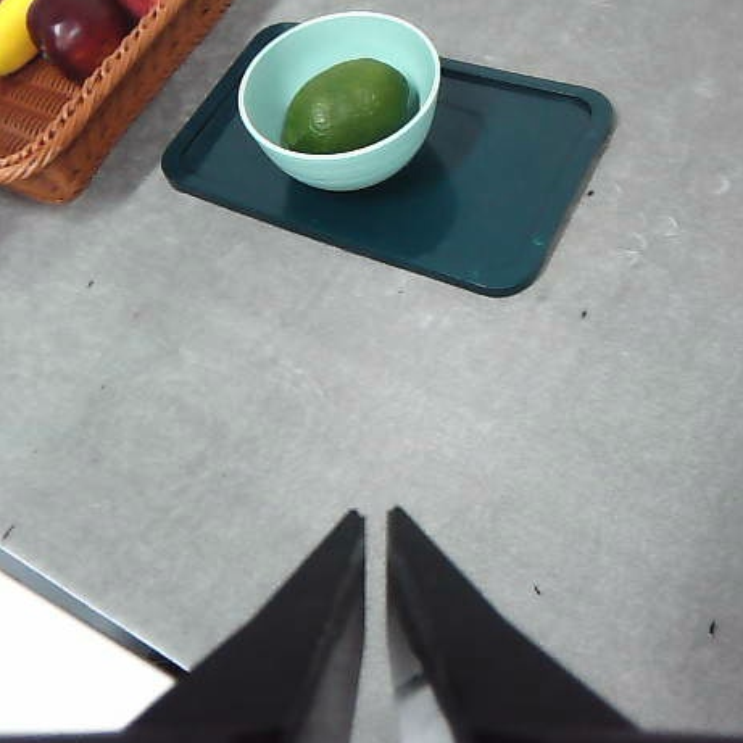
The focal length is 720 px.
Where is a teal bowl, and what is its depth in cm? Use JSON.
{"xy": [266, 92], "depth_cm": 44.8}
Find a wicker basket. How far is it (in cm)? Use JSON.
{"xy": [23, 128], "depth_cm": 52.7}
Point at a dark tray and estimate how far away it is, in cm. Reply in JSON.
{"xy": [521, 186], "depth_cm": 44.4}
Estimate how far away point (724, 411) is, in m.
0.362
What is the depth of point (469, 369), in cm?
39.4
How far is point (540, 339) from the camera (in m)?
0.396
